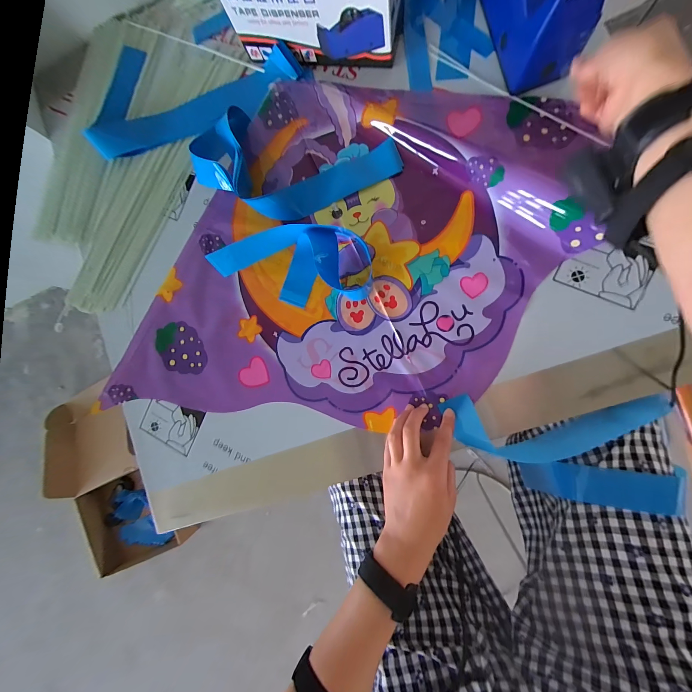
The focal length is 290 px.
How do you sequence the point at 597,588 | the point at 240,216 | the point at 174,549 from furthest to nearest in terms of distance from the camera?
the point at 174,549 > the point at 240,216 > the point at 597,588

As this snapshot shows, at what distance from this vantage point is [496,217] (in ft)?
1.189

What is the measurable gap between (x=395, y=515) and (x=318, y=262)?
1.017 feet

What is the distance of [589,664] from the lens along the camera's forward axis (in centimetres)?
29.9

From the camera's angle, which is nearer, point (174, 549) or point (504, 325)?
point (504, 325)

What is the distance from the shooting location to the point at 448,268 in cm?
37.4

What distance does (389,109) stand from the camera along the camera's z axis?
0.388 m

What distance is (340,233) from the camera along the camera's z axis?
39.0 cm

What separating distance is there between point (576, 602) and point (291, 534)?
0.863 metres

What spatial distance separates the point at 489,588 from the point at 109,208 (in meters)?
0.773

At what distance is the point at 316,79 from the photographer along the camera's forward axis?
1.334ft

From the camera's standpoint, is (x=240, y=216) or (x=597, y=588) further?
(x=240, y=216)

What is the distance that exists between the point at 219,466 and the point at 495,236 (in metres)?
0.492

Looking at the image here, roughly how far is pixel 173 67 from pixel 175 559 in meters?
1.283

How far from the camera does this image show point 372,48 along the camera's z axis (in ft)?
1.210

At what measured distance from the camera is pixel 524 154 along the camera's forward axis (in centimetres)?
36.4

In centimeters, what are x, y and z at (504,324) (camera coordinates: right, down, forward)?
(19.5, -2.7, 36.0)

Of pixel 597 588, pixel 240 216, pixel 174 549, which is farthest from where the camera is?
pixel 174 549

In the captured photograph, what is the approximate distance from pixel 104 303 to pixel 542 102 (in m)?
0.682

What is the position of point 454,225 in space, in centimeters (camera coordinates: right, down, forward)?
(13.9, -15.5, 37.5)

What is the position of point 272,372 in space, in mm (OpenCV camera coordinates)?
(-104, 38, 416)

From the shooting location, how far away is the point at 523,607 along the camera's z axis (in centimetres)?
35.7
